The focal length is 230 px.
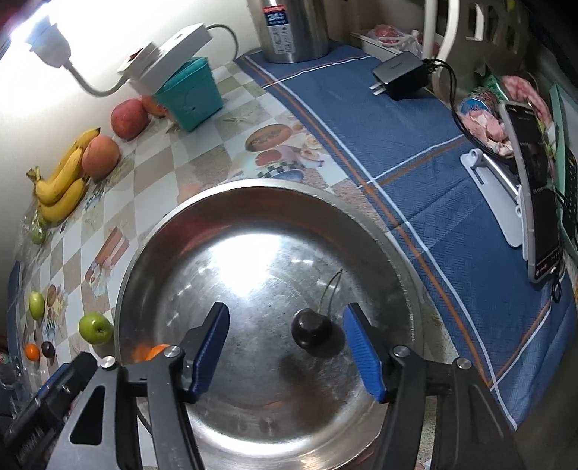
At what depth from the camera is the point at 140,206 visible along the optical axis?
0.235 metres

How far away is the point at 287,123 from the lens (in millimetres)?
242

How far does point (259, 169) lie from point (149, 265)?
0.139 metres

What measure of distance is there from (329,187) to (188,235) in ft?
0.435

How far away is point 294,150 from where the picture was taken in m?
0.222

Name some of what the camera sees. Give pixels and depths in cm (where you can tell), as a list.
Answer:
- dark cherry (310, 328): 13.8 cm
- small orange fruit (151, 352)
- stand (498, 206)
- steel bowl (248, 231): 19.2 cm
- charger (401, 74): 20.4 cm

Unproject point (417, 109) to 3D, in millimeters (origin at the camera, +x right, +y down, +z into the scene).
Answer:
(165, -163, 227)

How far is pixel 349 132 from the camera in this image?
8.77 inches

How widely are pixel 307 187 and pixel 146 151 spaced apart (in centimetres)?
27.7

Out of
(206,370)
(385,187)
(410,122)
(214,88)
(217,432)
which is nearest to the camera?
(206,370)

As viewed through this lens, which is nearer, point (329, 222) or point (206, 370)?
point (206, 370)

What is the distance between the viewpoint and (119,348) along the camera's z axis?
13.8 cm

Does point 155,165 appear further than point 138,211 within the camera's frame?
Yes

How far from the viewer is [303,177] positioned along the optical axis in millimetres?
207

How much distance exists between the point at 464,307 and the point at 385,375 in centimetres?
13.0

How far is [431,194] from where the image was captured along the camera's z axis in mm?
180

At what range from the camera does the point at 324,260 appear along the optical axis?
6.82 inches

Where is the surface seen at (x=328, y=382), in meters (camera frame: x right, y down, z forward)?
(0.029, 0.104, 0.137)
